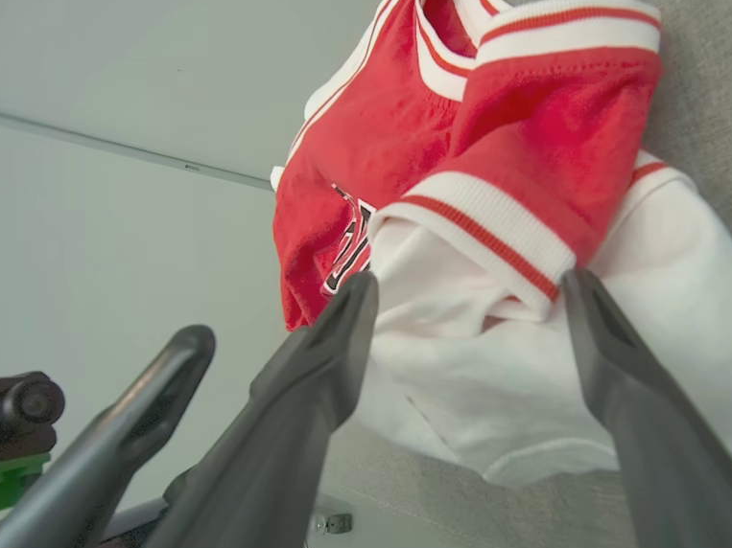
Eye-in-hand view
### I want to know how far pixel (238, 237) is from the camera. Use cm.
about 137.6 cm

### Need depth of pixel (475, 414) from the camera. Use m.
about 0.116 m

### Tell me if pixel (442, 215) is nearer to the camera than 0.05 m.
no

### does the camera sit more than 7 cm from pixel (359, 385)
yes

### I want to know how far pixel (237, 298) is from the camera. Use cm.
about 139.1 cm

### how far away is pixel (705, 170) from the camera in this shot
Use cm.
about 10.7 cm

